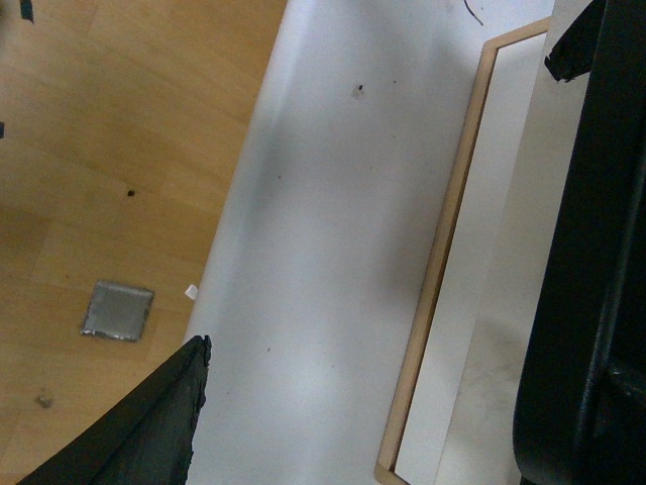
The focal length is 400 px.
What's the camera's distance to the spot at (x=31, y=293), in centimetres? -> 77.4 centimetres
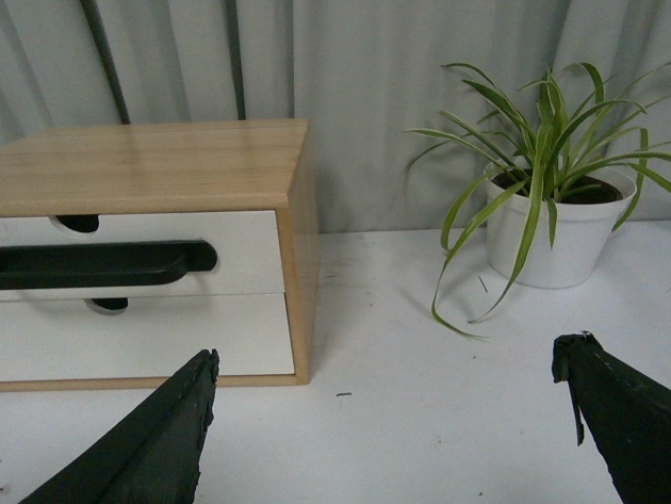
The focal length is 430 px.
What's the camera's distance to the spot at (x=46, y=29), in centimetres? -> 53.0 centimetres
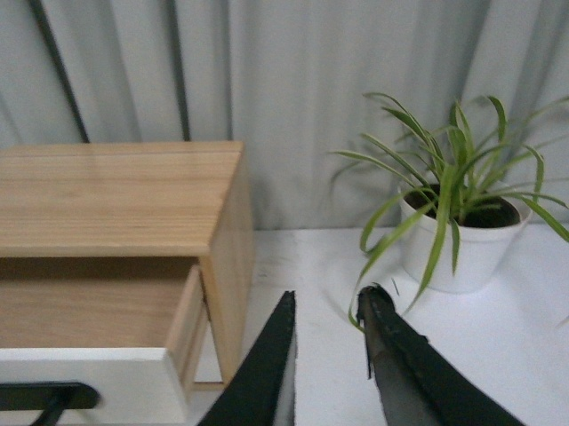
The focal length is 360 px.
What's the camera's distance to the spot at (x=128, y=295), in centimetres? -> 36.4 centimetres
